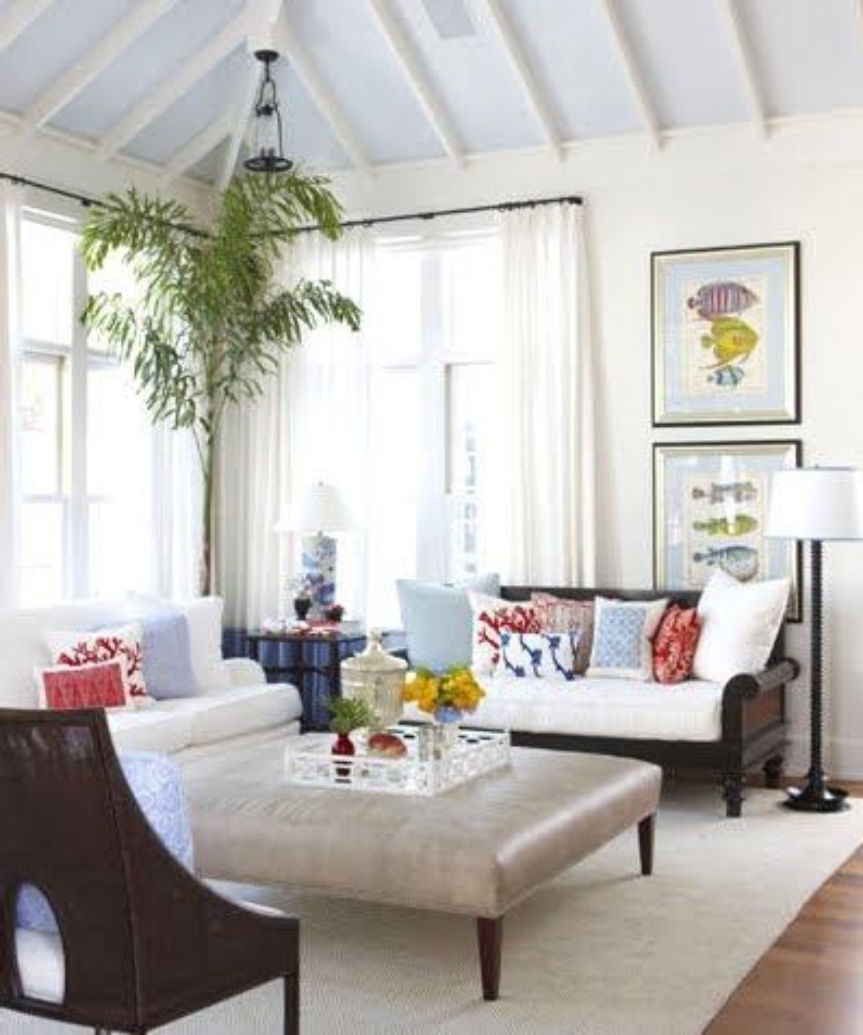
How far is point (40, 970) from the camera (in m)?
3.057
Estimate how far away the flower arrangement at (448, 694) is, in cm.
473.8
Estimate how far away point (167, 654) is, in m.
6.348
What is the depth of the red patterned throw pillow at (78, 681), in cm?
585.0
